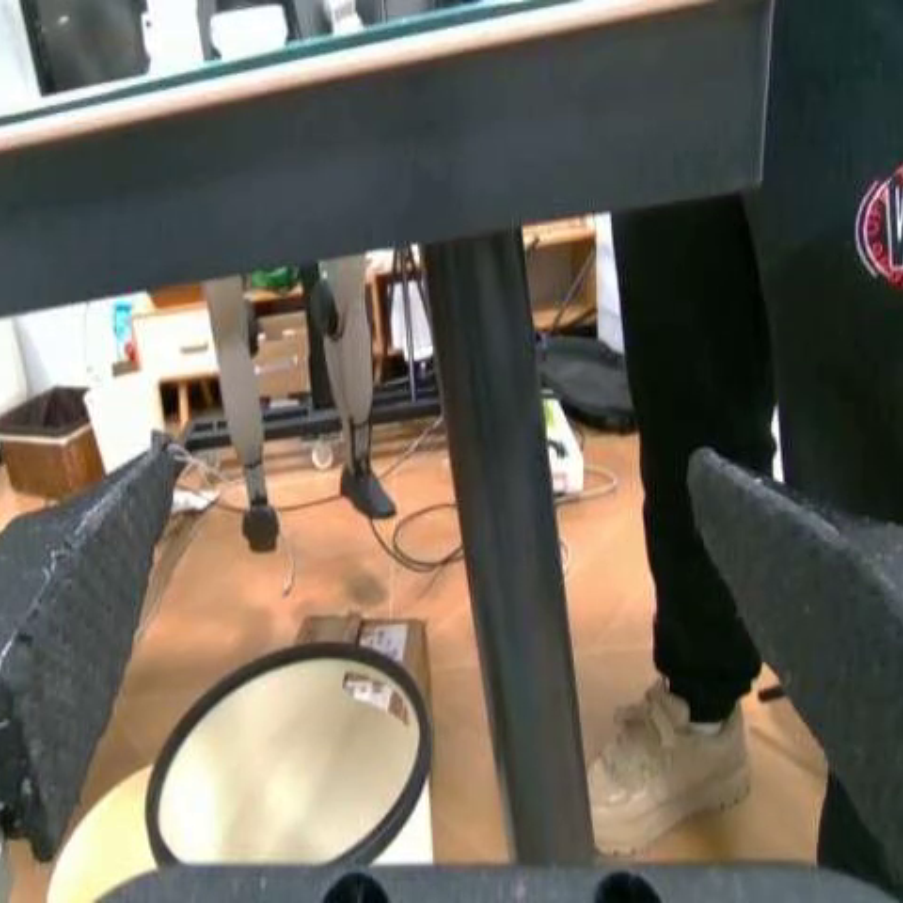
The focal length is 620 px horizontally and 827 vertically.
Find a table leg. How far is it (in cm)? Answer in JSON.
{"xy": [475, 273], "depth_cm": 22.7}
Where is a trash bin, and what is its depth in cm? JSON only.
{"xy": [47, 443], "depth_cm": 206.4}
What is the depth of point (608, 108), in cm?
17.2
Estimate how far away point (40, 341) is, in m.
2.756
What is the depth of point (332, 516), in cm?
173.3
